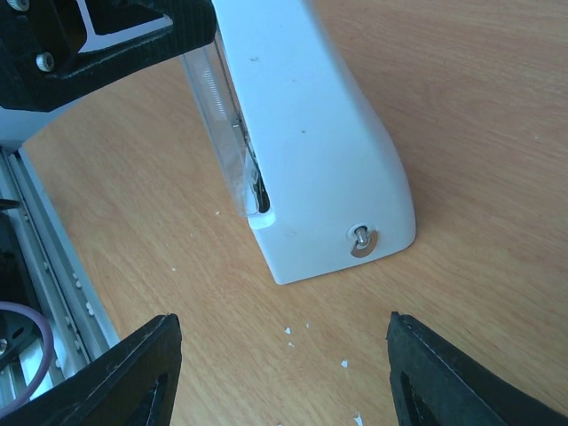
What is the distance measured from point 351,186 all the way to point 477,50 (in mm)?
242

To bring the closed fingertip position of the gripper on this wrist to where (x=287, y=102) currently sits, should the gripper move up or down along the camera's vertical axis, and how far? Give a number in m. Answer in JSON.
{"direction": "up", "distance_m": 0.081}

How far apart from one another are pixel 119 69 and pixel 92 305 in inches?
9.48

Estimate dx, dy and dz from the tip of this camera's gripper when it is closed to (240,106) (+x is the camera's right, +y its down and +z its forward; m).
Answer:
(-0.019, -0.080, 0.059)

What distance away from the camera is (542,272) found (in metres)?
0.21

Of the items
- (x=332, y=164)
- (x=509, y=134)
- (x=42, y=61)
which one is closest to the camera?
(x=42, y=61)

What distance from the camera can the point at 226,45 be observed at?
0.13 meters

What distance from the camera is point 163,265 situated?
0.987ft

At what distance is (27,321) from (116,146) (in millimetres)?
212

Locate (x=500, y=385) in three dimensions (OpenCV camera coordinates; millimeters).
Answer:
(36, 29, 57)

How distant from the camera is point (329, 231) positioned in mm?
209

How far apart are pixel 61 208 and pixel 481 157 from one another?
42.2 centimetres

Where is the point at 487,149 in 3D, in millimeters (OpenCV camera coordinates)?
(157, -46, 263)

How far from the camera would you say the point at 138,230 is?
0.33 meters

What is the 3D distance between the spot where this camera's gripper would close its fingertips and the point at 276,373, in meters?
0.15

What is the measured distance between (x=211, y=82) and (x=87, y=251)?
0.875ft

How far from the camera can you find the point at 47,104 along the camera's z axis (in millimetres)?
137

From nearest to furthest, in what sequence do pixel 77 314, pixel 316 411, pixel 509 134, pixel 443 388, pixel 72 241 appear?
pixel 443 388 < pixel 316 411 < pixel 509 134 < pixel 77 314 < pixel 72 241

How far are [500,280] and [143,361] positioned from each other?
21.6 centimetres

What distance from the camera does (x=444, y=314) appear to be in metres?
0.21

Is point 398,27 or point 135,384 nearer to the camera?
point 135,384

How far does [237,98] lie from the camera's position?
0.503 ft

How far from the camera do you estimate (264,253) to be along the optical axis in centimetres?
22.3

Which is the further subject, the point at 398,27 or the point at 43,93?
the point at 398,27

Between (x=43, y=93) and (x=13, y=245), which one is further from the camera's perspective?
(x=13, y=245)

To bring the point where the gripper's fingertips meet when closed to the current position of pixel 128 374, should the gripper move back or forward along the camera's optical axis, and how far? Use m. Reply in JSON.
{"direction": "back", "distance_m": 0.029}

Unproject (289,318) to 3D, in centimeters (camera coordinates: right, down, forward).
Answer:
(0.6, 7.4, 24.1)
